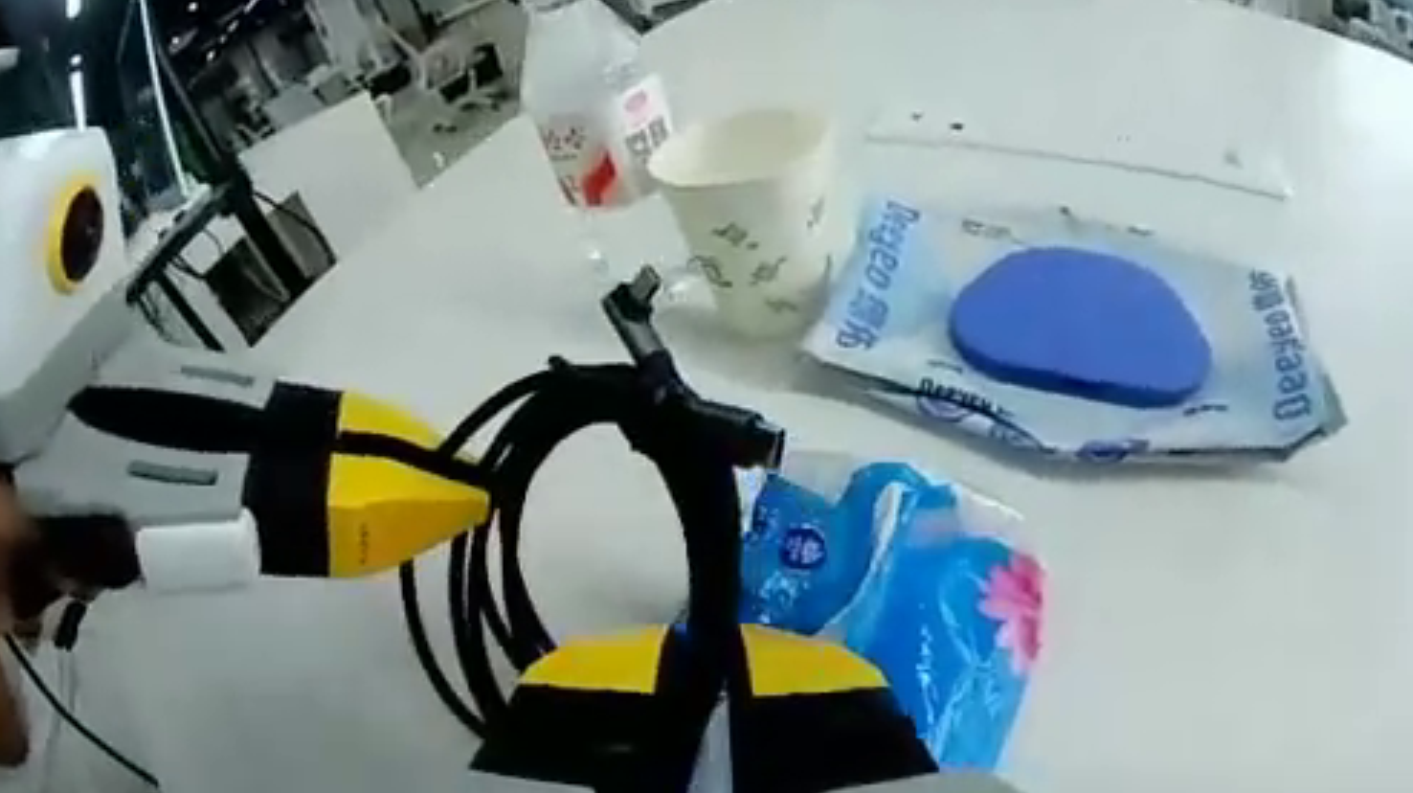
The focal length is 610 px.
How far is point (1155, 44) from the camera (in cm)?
42.1
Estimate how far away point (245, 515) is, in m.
0.103
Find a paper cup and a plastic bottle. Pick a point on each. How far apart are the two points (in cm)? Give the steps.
Paper cup: pixel (759, 234), depth ≈ 23.3 cm
Plastic bottle: pixel (598, 110), depth ≈ 24.3 cm
Offset in the image plane ≈ 8.8 cm
Depth offset = 24.3 - 23.3 = 1.0 cm
Straight-line distance = sqrt(offset in the image plane^2 + depth offset^2) = sqrt(8.8^2 + 1.0^2) = 8.9 cm
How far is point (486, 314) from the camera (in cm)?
36.4
